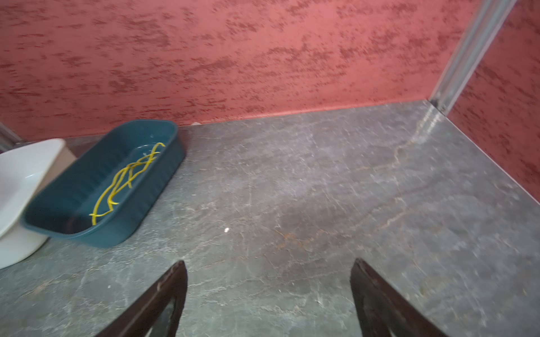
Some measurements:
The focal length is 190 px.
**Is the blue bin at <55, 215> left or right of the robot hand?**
Easy: left.

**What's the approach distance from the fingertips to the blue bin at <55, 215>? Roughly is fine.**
About 19 cm.

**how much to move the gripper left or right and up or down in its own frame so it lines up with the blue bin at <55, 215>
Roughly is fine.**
Move the gripper 35 cm to the left and 13 cm down.

